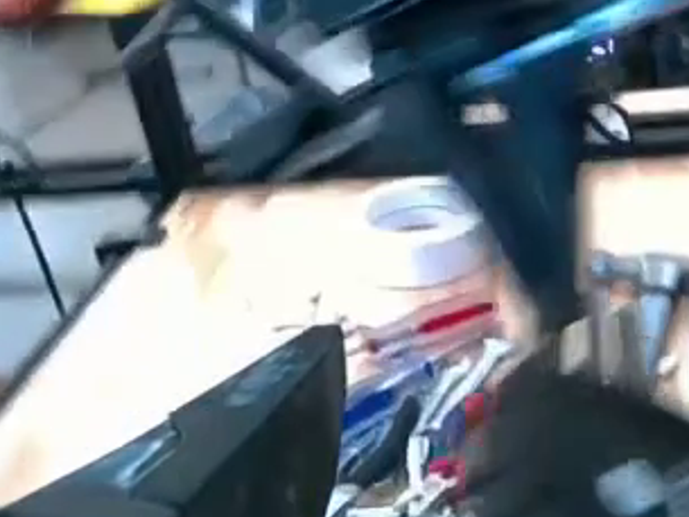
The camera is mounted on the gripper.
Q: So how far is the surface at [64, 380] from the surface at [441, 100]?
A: 39.7 cm.
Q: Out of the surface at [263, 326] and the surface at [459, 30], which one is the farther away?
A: The surface at [263, 326].
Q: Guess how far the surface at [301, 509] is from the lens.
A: 8.9 cm.
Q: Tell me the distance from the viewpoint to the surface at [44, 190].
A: 80.6 cm.
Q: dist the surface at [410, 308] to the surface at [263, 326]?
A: 10.5 cm.
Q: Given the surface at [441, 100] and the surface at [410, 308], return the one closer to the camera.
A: The surface at [441, 100].
